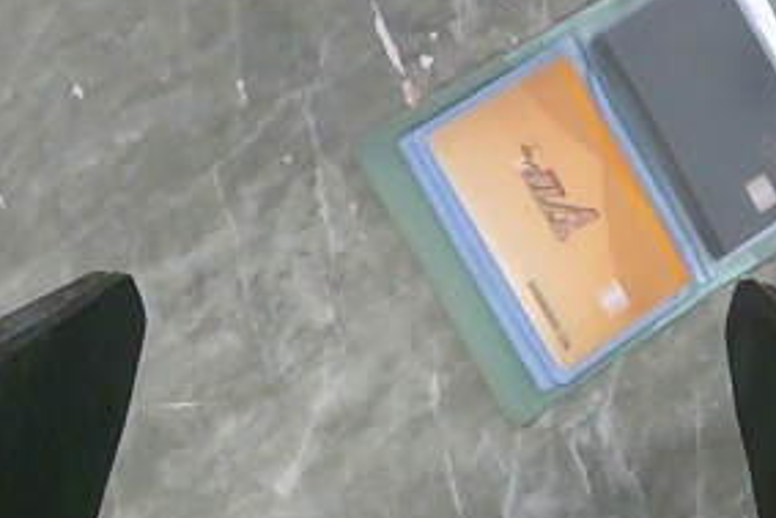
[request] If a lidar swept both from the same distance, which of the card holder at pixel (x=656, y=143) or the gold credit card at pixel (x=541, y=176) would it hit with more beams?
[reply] The card holder.
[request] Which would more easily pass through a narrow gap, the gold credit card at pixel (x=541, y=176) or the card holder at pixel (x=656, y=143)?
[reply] The gold credit card.
